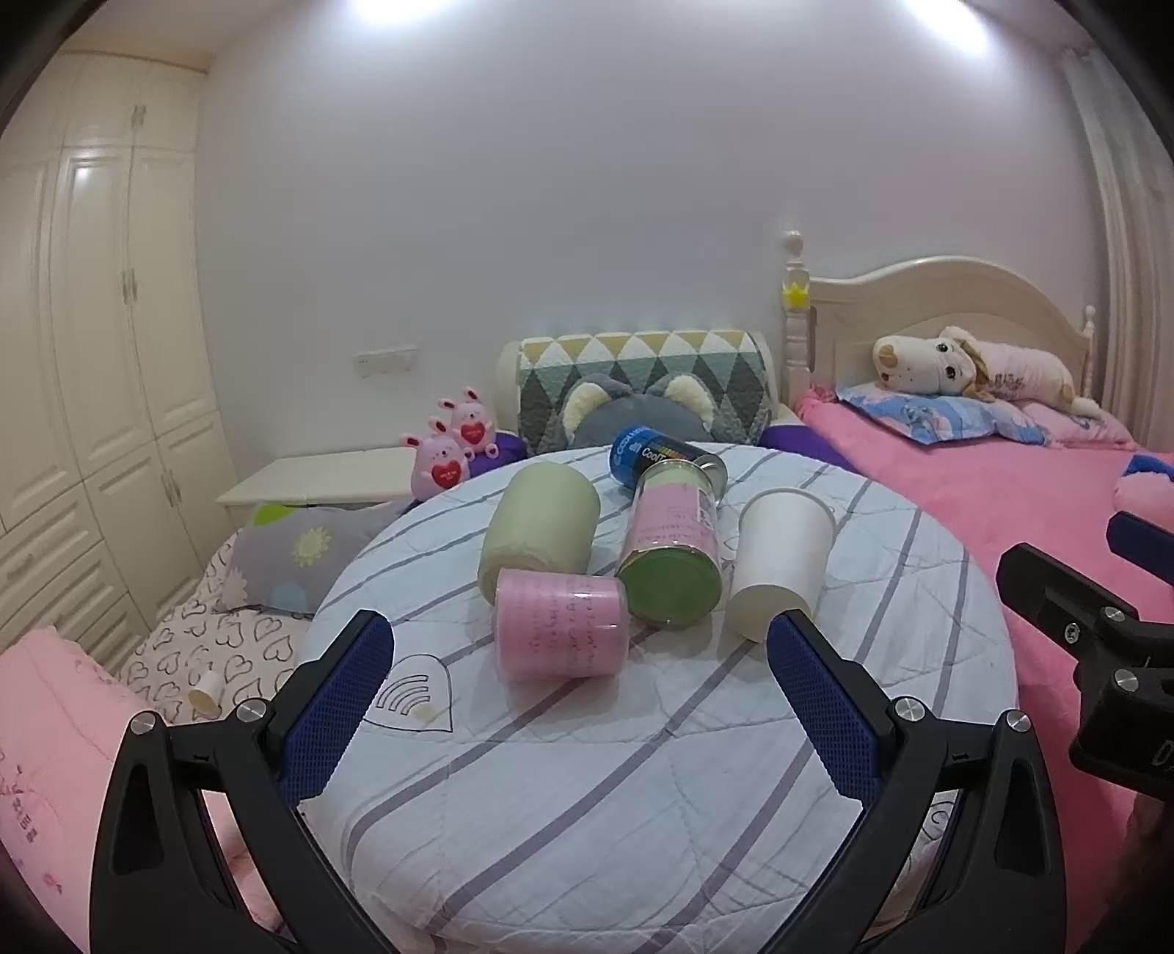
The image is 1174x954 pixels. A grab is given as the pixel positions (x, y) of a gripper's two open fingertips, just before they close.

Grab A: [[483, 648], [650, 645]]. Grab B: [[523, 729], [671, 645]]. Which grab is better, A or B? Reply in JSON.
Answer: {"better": "A", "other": "slips"}

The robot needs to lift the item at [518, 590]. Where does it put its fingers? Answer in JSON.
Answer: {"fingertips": [[486, 669], [630, 604]]}

